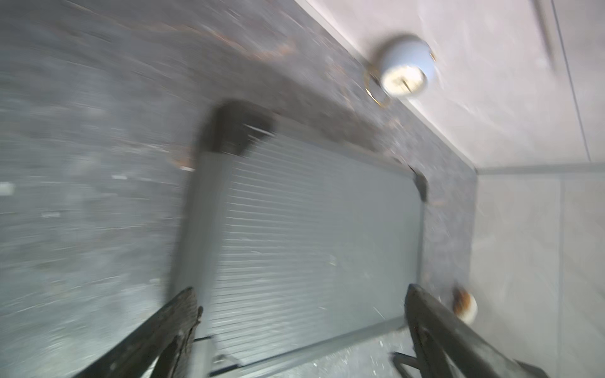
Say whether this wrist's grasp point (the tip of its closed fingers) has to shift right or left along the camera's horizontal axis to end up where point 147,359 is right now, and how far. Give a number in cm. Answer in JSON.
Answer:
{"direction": "left", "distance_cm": 4.7}

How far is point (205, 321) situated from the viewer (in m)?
0.163

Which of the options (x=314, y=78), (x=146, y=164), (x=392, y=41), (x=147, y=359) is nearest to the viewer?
(x=147, y=359)

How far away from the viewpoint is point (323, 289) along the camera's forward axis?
0.217 metres

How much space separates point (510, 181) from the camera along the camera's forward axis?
66.8 cm

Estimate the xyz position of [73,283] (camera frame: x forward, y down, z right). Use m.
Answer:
(0.184, 0.083, -0.199)

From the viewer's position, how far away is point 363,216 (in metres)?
0.247

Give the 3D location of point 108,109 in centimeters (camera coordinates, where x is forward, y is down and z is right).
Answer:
(19.7, -6.4, -18.0)

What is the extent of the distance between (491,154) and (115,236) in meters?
0.883

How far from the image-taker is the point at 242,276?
0.180m

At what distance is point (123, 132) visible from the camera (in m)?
0.203

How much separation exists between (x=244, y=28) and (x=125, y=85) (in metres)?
0.152

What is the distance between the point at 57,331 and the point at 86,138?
0.156 meters

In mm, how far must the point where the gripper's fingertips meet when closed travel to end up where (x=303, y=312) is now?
129

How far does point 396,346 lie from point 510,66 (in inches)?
21.46

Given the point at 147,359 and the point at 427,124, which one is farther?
the point at 427,124

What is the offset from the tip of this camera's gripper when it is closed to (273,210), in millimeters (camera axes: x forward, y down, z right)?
(100, -26, -26)

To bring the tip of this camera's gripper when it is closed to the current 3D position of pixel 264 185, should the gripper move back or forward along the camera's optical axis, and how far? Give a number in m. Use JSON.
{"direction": "forward", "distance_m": 0.096}

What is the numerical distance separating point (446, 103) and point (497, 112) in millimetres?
112

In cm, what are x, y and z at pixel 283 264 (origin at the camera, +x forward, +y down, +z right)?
(19.7, 7.2, -1.6)

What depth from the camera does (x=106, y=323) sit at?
19.6 cm

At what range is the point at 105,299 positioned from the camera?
0.196 meters

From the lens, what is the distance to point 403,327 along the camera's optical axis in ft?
0.945

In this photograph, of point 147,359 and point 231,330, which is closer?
point 147,359

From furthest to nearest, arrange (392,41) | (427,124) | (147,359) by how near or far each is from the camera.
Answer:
(427,124), (392,41), (147,359)

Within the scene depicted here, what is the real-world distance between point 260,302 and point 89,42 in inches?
10.53

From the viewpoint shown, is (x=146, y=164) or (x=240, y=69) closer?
(x=146, y=164)
